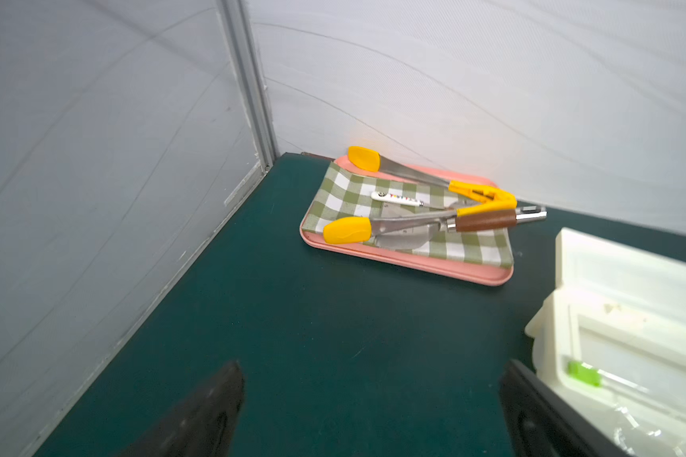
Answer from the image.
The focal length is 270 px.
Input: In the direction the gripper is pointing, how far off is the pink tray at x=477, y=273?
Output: 9.3 inches
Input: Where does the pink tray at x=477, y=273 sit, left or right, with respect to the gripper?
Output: right
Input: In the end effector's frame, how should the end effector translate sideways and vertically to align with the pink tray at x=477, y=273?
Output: right: 5.6 inches and down: 4.9 inches
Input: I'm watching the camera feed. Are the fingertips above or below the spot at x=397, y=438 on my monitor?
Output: above
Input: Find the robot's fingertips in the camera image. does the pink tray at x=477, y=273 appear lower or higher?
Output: higher
